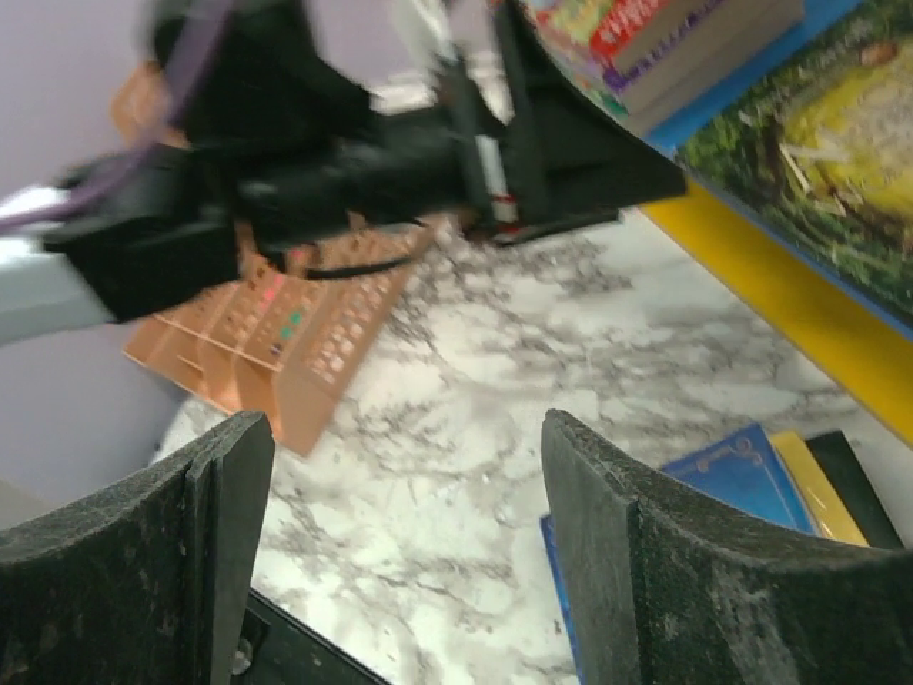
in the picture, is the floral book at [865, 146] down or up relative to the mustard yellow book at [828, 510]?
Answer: up
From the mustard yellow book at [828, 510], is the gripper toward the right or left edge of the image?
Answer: left
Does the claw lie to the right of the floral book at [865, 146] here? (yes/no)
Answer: no
